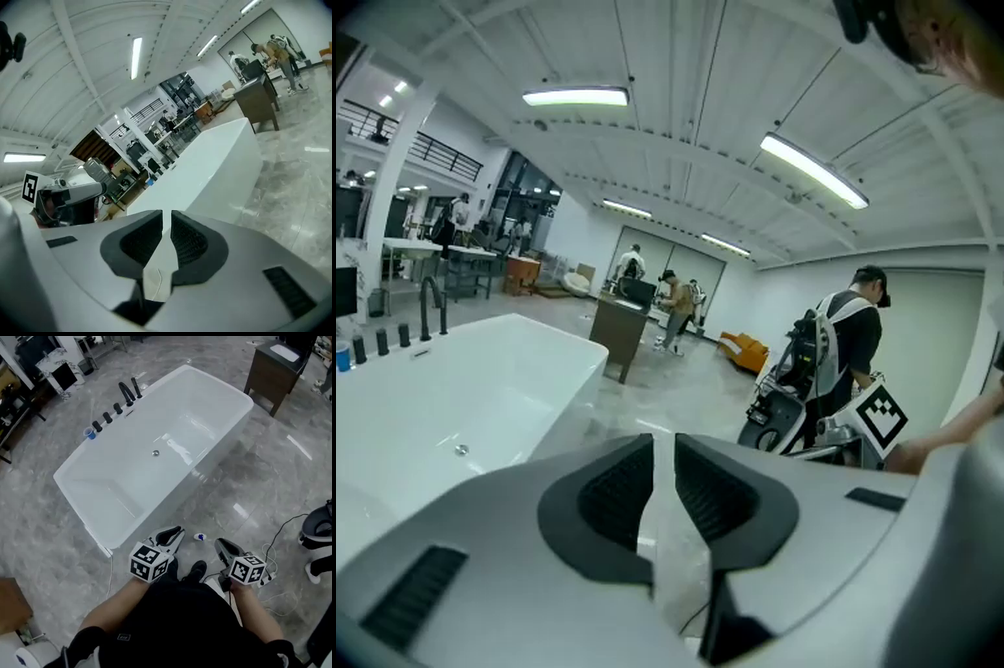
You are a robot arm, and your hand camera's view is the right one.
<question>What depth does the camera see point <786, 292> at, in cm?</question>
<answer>397.0cm</answer>
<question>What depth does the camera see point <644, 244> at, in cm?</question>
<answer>486.4cm</answer>
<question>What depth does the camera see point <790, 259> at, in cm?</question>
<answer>384.5cm</answer>
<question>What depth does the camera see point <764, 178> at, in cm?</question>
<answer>195.3cm</answer>
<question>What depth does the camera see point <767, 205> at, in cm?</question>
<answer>259.7cm</answer>
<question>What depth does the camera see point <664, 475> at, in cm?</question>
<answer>105.2cm</answer>
